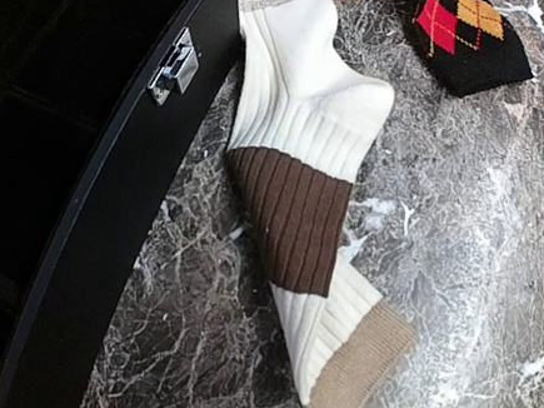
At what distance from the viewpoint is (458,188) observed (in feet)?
0.721

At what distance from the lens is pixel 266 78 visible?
0.227m

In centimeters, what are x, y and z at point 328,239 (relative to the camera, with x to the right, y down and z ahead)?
(2.5, 1.6, 18.7)

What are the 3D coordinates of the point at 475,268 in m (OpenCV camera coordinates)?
(0.107, 0.033, 0.206)

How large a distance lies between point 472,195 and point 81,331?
0.207m

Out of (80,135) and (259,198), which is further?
(259,198)

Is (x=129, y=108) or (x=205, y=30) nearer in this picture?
(x=129, y=108)

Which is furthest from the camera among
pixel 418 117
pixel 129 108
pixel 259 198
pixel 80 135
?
pixel 418 117

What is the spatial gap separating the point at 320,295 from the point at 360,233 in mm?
52

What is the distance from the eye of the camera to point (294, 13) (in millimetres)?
242

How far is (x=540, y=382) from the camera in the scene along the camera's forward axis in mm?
187

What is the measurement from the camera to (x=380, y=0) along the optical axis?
25.9 cm

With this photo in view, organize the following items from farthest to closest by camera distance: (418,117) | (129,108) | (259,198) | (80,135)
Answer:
(418,117) → (259,198) → (80,135) → (129,108)

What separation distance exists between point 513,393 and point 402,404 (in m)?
0.064

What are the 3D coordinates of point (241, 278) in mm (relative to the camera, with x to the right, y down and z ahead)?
(-15, 36, 205)

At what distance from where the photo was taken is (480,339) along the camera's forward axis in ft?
0.640

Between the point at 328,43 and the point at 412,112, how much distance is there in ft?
0.203

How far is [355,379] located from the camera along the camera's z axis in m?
0.184

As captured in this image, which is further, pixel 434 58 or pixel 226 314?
pixel 434 58

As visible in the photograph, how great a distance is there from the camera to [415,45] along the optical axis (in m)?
0.248

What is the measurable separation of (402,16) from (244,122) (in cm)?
13.1

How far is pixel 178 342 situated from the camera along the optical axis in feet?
0.640

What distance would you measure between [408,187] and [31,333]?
0.615 ft
